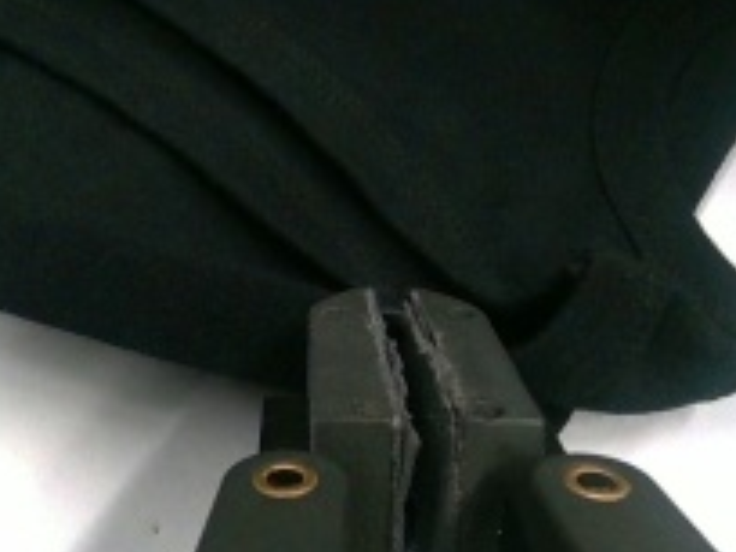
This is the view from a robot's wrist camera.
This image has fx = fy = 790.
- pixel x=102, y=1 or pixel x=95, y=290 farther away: pixel x=102, y=1
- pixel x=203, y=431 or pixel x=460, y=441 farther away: pixel x=203, y=431
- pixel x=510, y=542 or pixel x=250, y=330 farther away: pixel x=250, y=330
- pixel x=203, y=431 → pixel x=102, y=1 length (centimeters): 11.0
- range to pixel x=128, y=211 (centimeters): 15.6
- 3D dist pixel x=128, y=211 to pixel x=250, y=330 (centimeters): 4.8
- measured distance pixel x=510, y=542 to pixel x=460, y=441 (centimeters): 1.1
